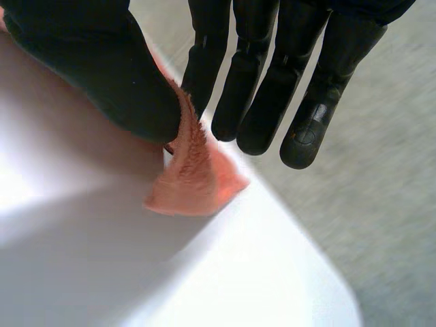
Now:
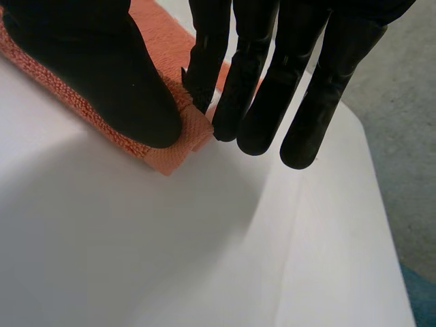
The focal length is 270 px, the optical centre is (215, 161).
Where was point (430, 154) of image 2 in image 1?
out of view
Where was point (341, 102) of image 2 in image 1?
[334, 272]
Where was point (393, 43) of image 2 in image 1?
[389, 228]
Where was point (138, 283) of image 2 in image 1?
out of view
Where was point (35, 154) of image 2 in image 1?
out of view
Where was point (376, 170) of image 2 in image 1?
out of view
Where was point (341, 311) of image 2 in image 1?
out of view
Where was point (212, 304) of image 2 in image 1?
out of view
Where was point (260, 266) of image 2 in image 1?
out of view
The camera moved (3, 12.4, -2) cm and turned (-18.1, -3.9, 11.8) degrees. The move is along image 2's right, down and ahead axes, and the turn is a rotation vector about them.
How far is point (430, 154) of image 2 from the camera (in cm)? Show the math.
Same point in image 1: out of view, so can't triangulate
Estimated depth ≈ 58.2 cm
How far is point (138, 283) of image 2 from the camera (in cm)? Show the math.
Same point in image 1: out of view, so can't triangulate
Estimated depth ≈ 10.4 cm
